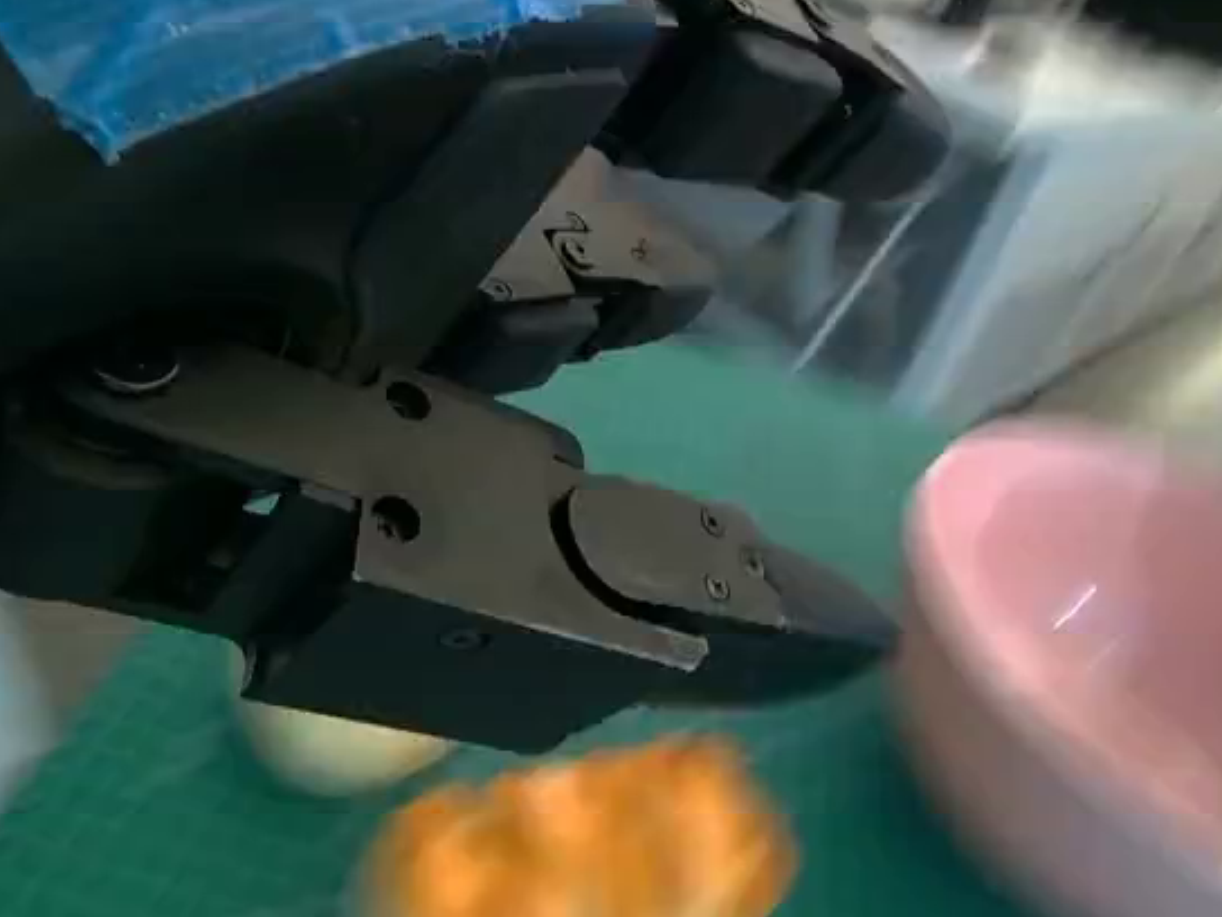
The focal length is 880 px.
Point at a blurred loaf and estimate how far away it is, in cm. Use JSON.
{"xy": [582, 857], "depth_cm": 22.5}
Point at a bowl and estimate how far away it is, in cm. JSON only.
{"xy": [1119, 666], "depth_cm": 34.5}
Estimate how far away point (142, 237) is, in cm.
5.4
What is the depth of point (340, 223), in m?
0.06
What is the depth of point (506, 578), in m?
0.07
